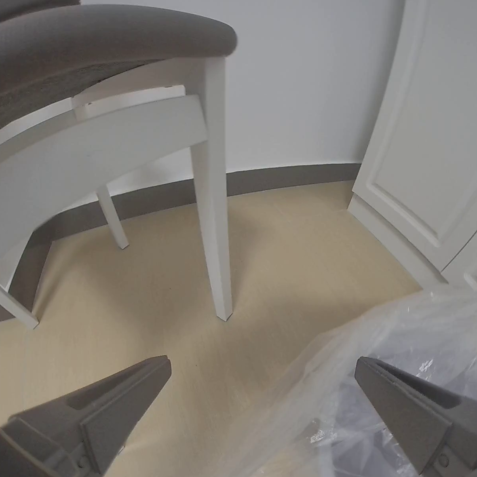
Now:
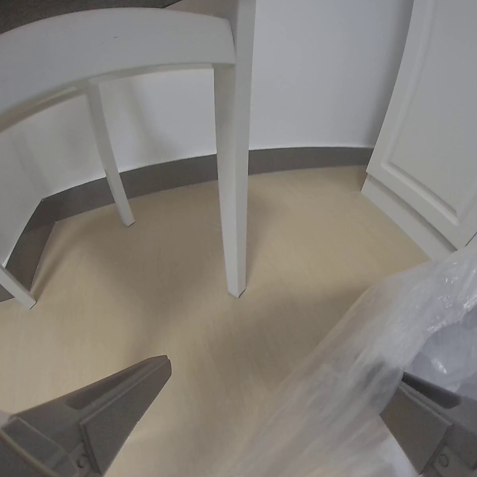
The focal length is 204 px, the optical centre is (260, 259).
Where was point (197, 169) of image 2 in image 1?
[188, 192]
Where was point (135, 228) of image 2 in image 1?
[129, 251]
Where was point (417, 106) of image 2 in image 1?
[401, 129]
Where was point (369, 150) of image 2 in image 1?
[356, 165]
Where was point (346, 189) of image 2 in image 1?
[333, 207]
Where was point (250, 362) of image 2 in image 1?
[236, 380]
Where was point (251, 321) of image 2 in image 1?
[238, 342]
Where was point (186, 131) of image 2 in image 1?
[176, 155]
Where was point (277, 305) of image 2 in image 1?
[261, 327]
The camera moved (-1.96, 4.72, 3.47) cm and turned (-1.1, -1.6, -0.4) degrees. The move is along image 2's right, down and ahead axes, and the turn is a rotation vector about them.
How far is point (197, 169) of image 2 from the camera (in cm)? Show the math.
In image 1: (188, 192)
Lens distortion: too large to triangulate
Depth ~ 60.6 cm
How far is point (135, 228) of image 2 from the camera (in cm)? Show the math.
In image 1: (129, 251)
Lens distortion: too large to triangulate
Depth ~ 48.6 cm
